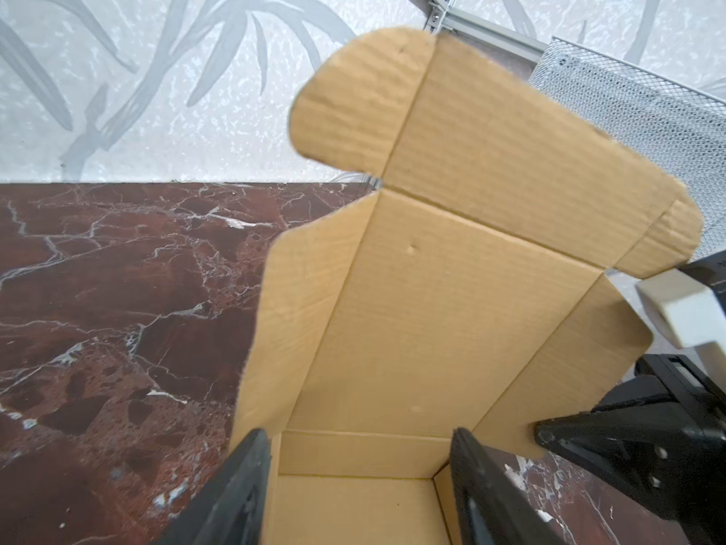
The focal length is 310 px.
Input: How far off are the gripper fingertips from the cardboard box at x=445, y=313? Report lengths in cm.
Output: Approx. 8.1 centimeters.
